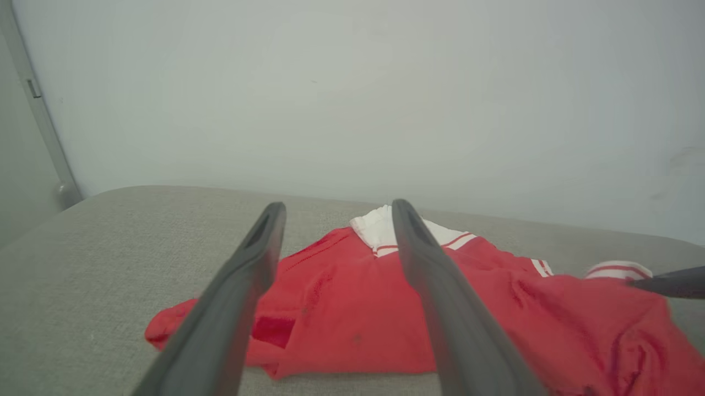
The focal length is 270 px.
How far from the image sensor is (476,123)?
0.552m

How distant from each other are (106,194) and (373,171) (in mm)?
472

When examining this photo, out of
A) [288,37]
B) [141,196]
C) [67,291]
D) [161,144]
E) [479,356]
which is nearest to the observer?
[479,356]

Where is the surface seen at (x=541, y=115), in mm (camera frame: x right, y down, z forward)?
(392, -152, 544)

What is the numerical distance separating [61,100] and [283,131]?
474 mm

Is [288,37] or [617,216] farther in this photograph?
[617,216]

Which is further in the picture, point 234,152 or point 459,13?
point 234,152

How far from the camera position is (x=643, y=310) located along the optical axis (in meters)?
0.192

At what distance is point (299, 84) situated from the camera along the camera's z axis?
518 mm

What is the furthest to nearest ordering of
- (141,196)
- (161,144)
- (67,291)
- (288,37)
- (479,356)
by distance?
(161,144)
(288,37)
(141,196)
(67,291)
(479,356)

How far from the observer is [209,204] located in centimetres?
39.1

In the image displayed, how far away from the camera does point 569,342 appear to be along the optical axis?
205 millimetres

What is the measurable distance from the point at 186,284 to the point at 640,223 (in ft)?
3.295

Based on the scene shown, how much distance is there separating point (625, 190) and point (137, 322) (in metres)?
0.942

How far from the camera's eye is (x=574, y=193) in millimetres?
627

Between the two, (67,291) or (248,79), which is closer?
(67,291)

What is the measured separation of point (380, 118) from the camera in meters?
0.548

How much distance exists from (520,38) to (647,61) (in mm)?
280

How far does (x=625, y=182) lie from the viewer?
61.3 cm

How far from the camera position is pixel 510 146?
22.58 inches

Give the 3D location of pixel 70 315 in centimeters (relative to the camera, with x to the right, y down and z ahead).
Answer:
(-23.5, 10.6, 21.1)

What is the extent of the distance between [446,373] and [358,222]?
10.41 inches

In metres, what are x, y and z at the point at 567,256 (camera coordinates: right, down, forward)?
(0.296, 0.092, 0.360)
